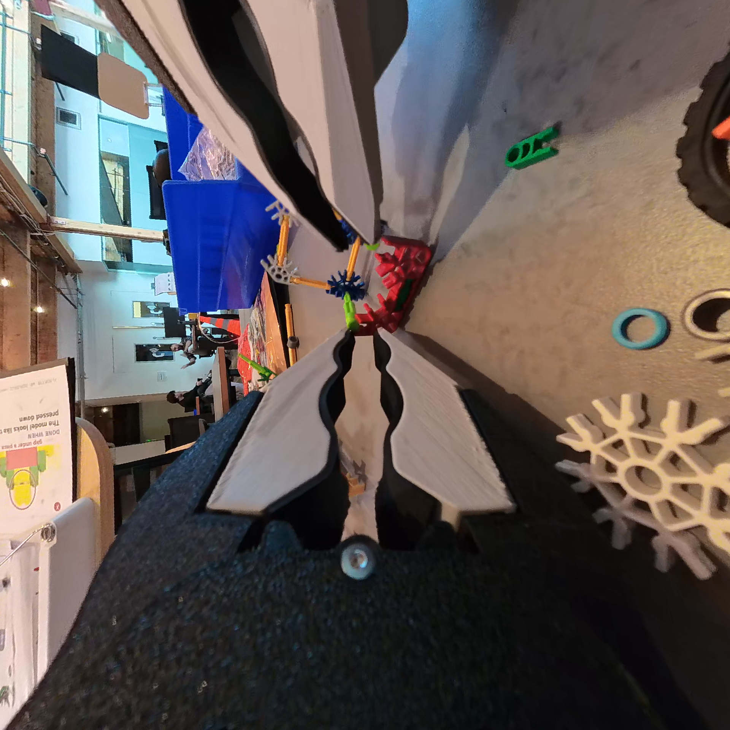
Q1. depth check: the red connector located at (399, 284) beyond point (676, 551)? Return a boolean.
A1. True

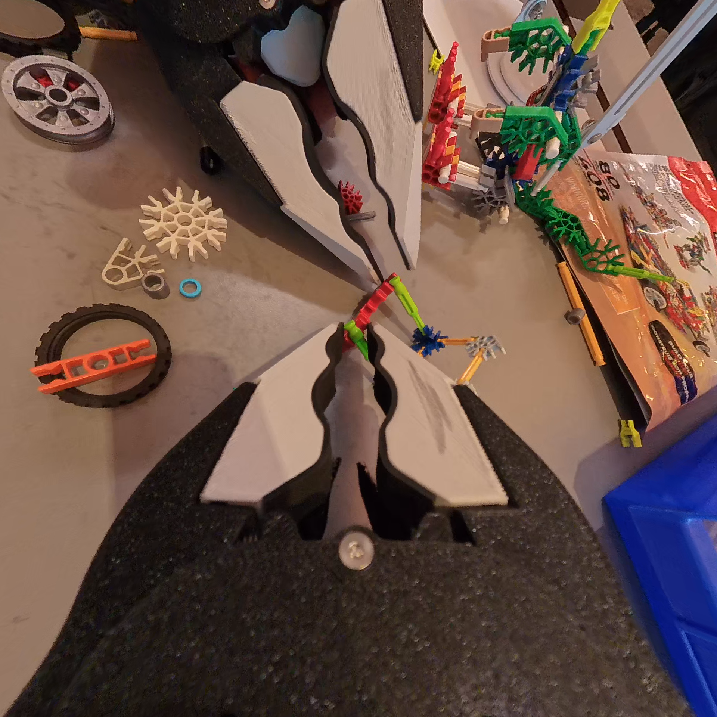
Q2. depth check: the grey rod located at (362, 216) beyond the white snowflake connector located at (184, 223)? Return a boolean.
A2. True

